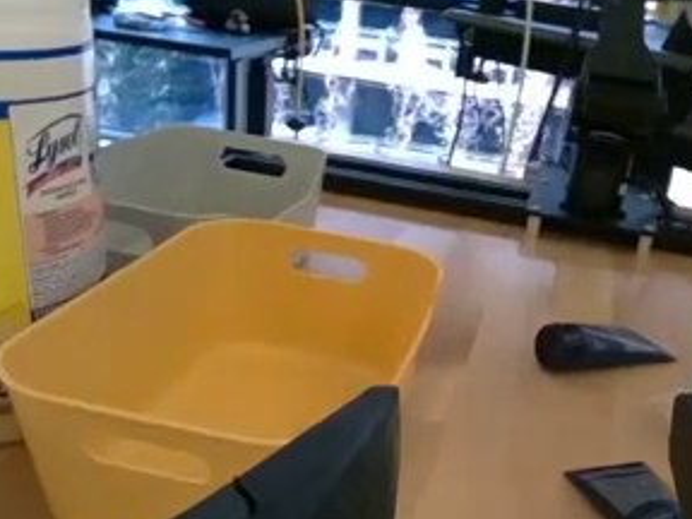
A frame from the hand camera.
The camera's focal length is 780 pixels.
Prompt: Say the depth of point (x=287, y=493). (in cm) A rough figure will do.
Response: around 7 cm

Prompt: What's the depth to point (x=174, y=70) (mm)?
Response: around 3433 mm

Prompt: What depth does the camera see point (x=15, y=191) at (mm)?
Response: around 346 mm

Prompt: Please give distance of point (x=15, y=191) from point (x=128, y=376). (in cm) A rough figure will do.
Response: around 10 cm

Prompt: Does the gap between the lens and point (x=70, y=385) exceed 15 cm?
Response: yep

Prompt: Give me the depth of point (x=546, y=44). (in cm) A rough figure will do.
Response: around 112 cm

